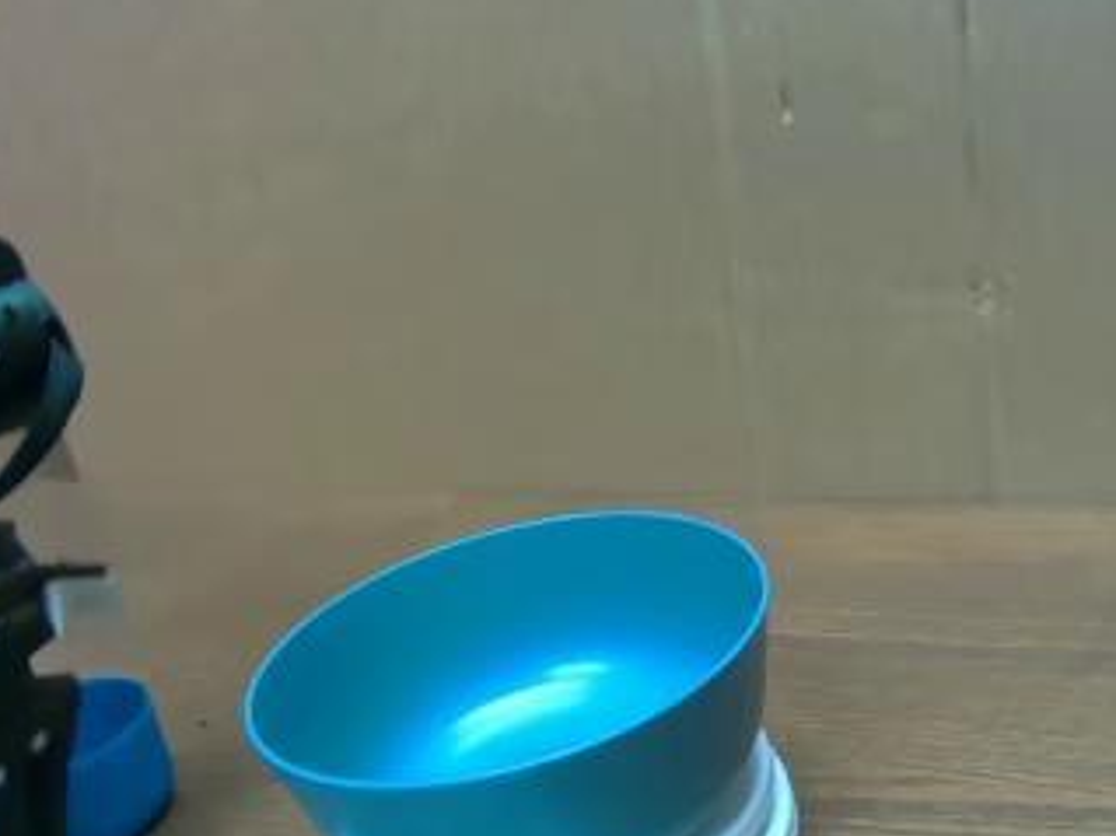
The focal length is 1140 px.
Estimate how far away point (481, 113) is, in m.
0.68
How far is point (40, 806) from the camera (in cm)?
39.3
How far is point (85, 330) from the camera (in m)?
0.92
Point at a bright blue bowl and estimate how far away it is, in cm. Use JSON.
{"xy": [509, 708], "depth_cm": 43.0}
